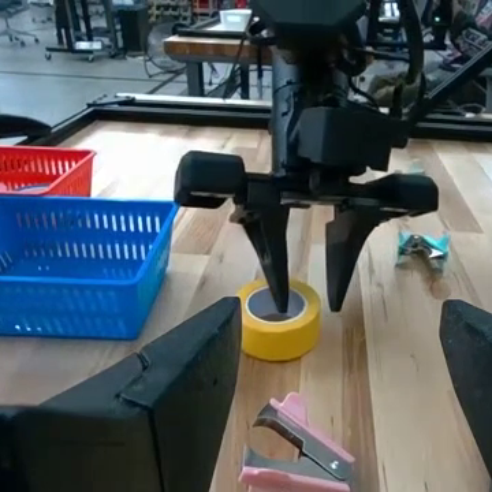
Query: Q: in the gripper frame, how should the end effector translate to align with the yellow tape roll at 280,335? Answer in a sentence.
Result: Getting the TCP in line with the yellow tape roll at 280,335 takes 1.0 in left and 3.7 in down.
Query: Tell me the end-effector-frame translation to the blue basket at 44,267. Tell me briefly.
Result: You'd move 9.0 in left, 3.3 in down and 9.7 in forward.
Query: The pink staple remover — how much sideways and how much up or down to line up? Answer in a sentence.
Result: Aiming the tool tip at the pink staple remover without moving forward requires 0.1 in left and 4.9 in down.
